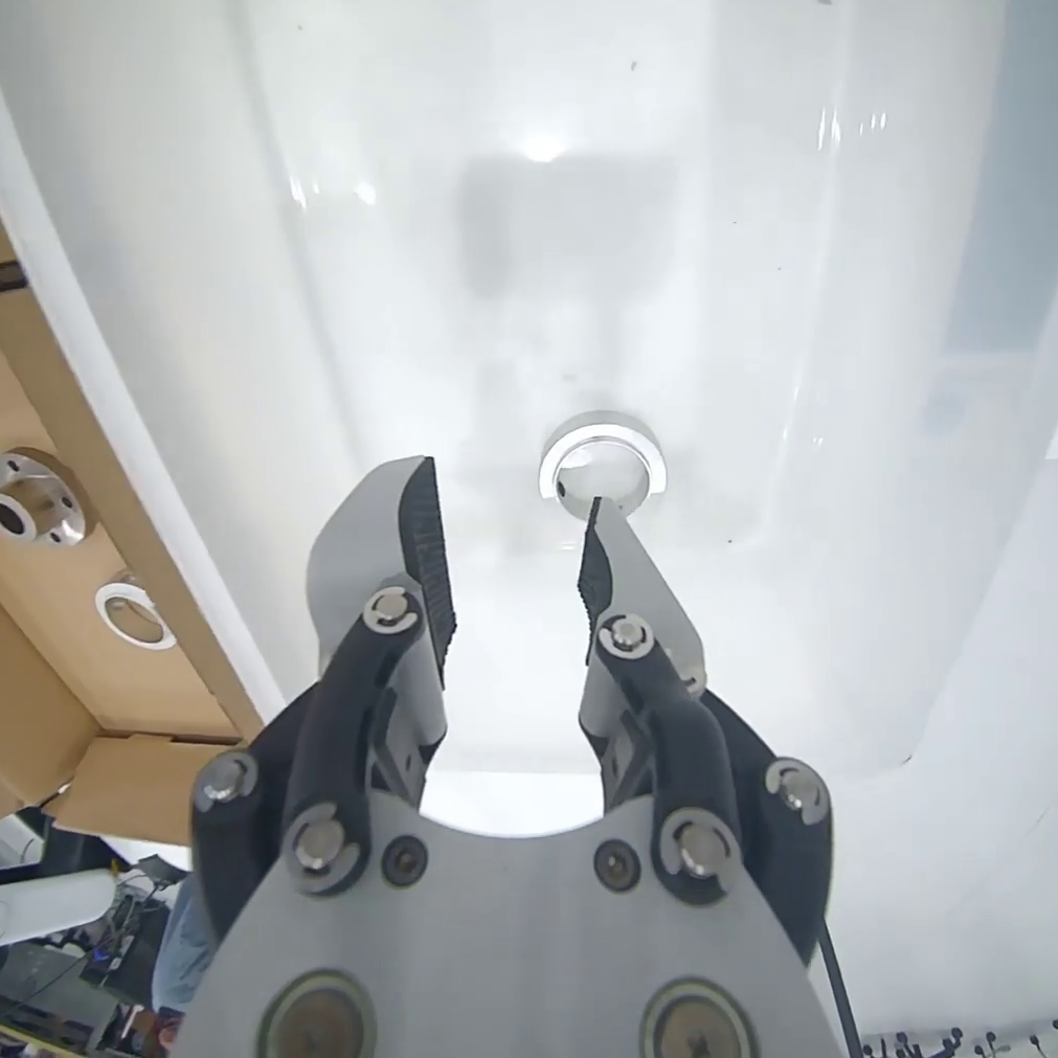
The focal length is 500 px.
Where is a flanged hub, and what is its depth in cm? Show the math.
Pixel: (36, 498)
Edge pixels: (37, 542), (45, 452)
Size in pixels = √((45 − 37)² + (542 − 452)²) = 90 px
Actual size ≈ 4.4 cm
Depth = focal length × actual size ÷ size in pixels = 500 × 4.4 ÷ 90 = 24.4 cm
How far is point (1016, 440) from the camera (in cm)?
17.9
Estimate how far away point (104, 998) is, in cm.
241.0
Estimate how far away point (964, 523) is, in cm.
20.1
